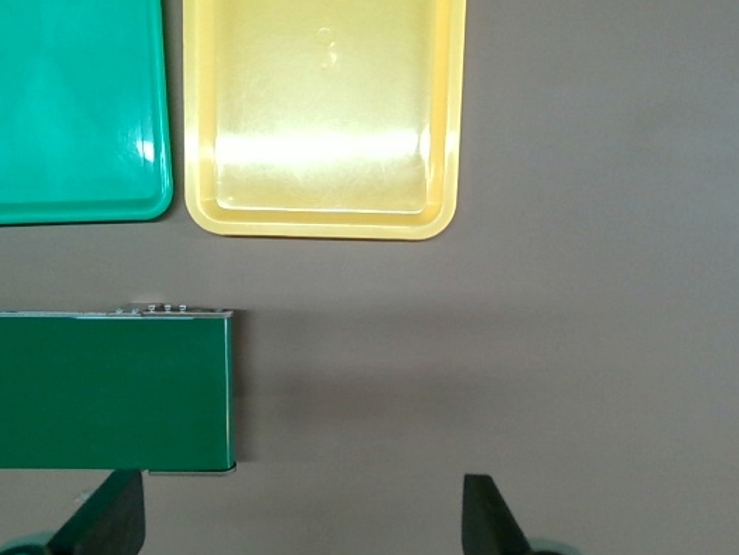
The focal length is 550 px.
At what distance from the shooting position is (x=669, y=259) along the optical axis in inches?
22.98

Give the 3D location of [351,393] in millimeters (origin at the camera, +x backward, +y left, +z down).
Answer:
(-582, 20, 125)

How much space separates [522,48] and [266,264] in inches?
13.23

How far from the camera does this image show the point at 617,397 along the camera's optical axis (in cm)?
59.8

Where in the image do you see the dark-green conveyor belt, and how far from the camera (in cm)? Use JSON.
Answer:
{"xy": [58, 390], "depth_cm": 49.6}

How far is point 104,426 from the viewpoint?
1.648 ft

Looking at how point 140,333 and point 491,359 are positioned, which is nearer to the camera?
point 140,333

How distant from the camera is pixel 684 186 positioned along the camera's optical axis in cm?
57.6

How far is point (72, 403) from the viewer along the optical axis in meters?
0.50

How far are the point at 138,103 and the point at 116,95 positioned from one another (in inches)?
0.94

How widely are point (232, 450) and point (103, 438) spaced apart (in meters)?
0.12

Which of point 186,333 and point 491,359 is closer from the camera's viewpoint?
point 186,333

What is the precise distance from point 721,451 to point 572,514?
178mm

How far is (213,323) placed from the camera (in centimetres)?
50.1

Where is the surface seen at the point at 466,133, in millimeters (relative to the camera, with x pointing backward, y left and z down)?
(-557, -97, -145)

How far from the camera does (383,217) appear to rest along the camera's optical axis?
0.56 metres

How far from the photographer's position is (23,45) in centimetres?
52.5

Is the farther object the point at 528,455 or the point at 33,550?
the point at 528,455

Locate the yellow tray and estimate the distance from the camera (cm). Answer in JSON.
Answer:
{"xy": [323, 90], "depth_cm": 54.4}
